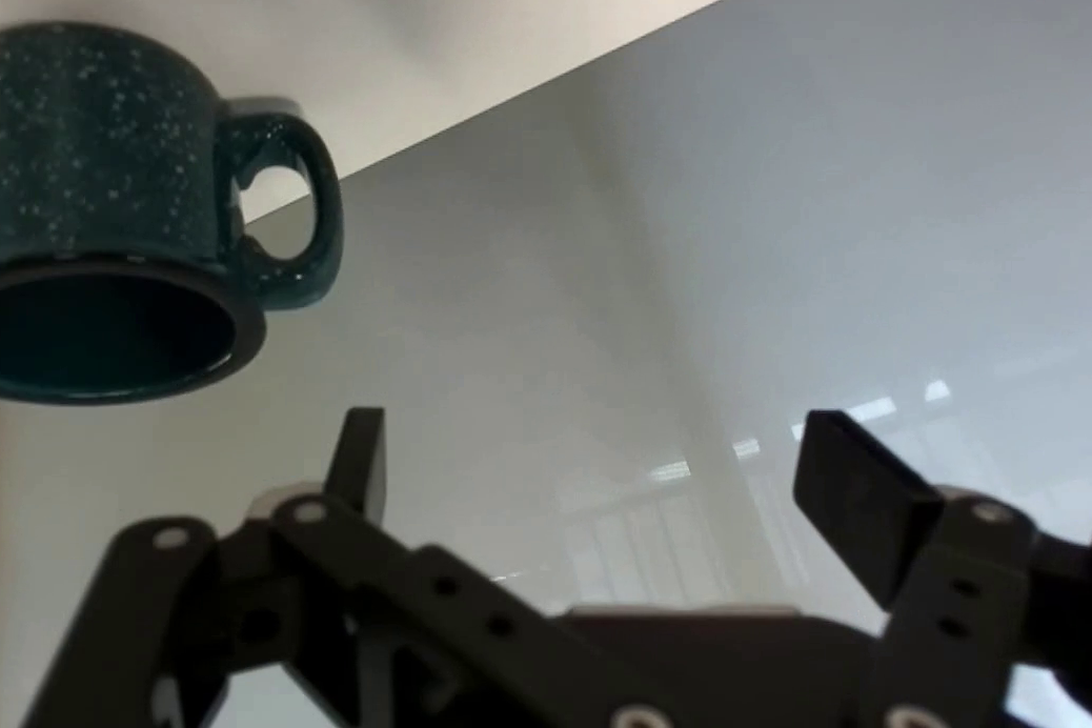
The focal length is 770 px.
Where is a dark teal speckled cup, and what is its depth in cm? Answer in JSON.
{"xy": [80, 150], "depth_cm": 21.6}
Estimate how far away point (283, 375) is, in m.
1.104
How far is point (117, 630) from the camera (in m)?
0.090
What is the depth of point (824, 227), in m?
0.867
